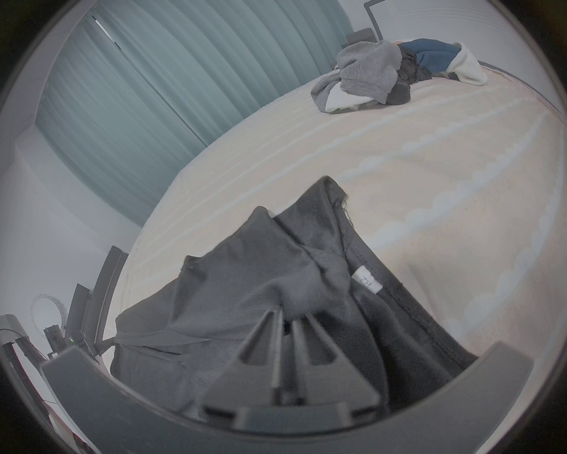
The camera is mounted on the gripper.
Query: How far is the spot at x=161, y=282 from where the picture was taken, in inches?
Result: About 9.1 in
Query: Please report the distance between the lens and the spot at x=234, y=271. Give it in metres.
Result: About 0.134 m
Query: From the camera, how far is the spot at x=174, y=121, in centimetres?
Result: About 100.1 cm
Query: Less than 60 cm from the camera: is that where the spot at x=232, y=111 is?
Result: No
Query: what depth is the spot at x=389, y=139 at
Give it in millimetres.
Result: About 147 mm
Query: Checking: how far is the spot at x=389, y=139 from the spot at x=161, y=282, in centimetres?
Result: About 42.5 cm
